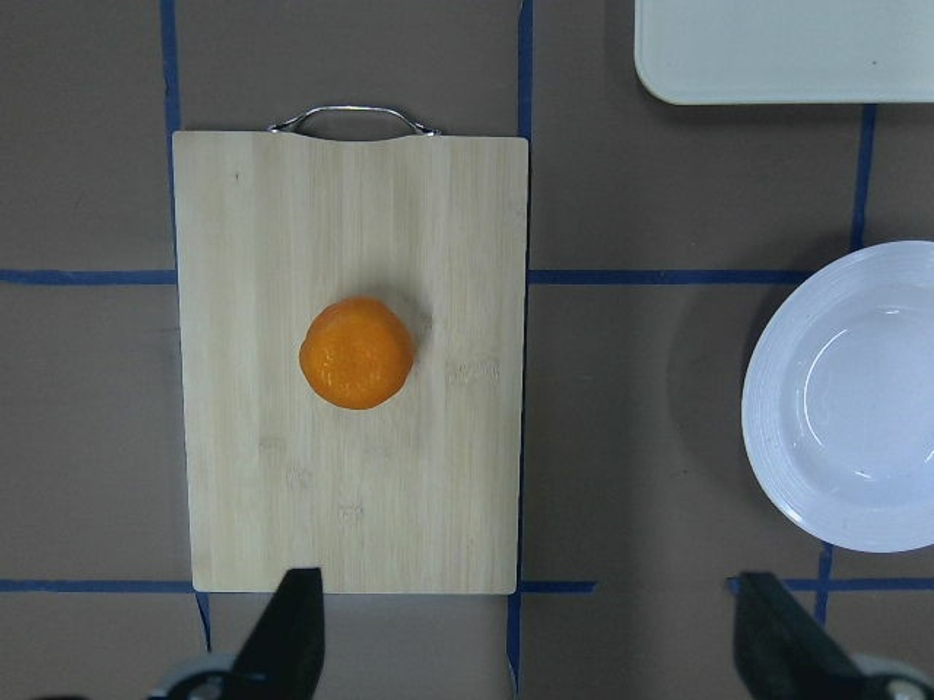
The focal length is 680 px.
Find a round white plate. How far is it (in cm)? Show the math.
Location: (838, 393)
Edges: (838, 260), (838, 544)
Size in the image = 544 − 260 = 284 px
True size ≈ 20.5 cm
Distance = focal length × true size / size in the image = 680 × 20.5 / 284 = 49.1 cm
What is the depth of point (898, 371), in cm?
49.7
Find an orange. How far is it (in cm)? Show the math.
Location: (358, 349)
Edges: (318, 393), (396, 315)
Size in the image = √((396 − 318)² + (393 − 315)²) = 110 px
True size ≈ 7.1 cm
Distance = focal length × true size / size in the image = 680 × 7.1 / 110 = 43.9 cm
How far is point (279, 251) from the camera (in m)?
0.477
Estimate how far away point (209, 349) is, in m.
0.487
